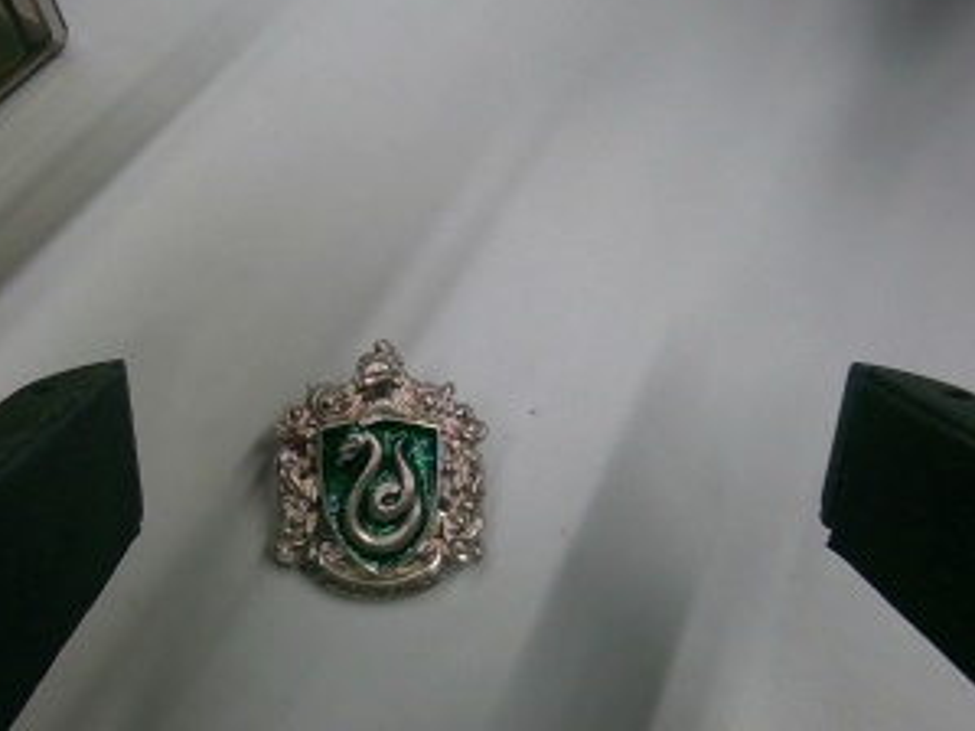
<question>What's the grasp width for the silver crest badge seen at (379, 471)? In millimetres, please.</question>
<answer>Approximately 33 mm.</answer>
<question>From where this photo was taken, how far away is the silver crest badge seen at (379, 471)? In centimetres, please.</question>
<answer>11.2 cm.</answer>
